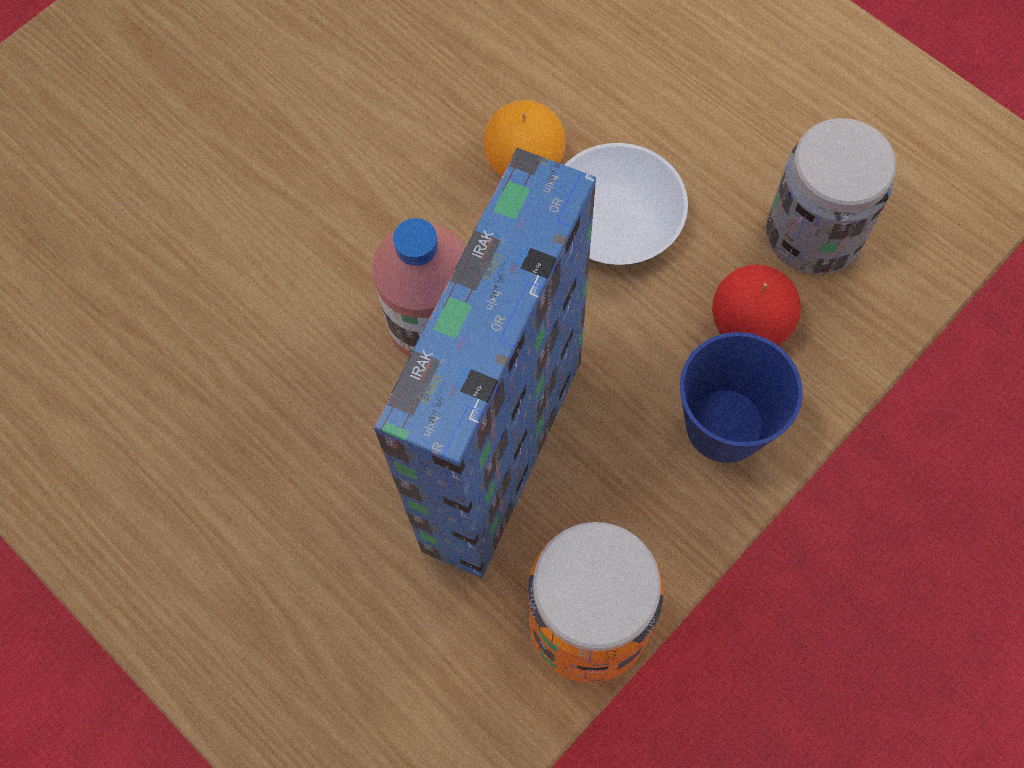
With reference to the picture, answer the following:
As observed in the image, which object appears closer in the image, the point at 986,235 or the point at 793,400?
the point at 793,400

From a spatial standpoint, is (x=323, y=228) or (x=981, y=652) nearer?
(x=323, y=228)

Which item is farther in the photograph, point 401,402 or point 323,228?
point 323,228

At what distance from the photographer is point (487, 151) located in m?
0.977

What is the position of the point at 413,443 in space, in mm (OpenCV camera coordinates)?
(-51, 31, 635)

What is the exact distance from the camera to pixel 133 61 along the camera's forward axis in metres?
1.062

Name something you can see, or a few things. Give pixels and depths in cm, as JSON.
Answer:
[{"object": "box", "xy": [492, 363], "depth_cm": 65.0}, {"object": "bottle", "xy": [413, 276], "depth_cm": 84.9}]

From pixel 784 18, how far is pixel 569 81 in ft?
0.652

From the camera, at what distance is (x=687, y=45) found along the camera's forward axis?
105.6 cm

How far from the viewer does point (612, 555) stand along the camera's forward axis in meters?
0.754

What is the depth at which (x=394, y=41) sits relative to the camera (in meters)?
1.064

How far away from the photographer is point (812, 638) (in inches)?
68.15

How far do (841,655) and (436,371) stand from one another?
124.8cm

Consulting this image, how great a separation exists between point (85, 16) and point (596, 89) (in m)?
0.458

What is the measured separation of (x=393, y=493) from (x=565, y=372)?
6.27 inches

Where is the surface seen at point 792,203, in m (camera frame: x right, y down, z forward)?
(0.208, -0.134, 0.903)

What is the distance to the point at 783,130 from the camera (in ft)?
3.356

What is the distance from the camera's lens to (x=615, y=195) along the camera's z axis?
3.278 ft
